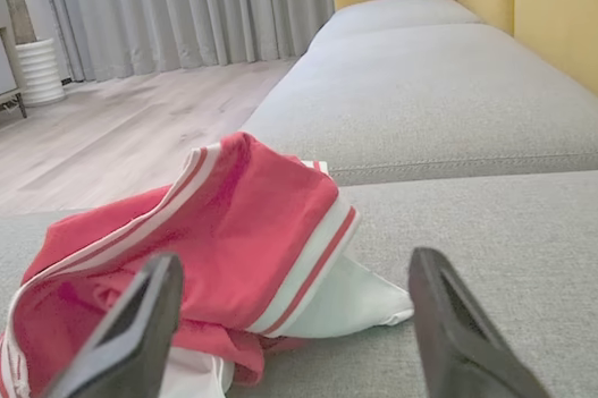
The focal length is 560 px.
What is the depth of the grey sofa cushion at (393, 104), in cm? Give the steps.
Real size: about 49.9 cm
Endpoints: (253, 113), (589, 92)
Size in the image = sqrt((589 - 253)^2 + (113 - 92)^2) = 337 px
Depth = focal length * real size / size in the image = 560 * 49.9 / 337 = 82.9 cm
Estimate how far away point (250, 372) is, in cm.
25.8
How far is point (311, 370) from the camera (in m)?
0.274
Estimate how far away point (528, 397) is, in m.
0.074
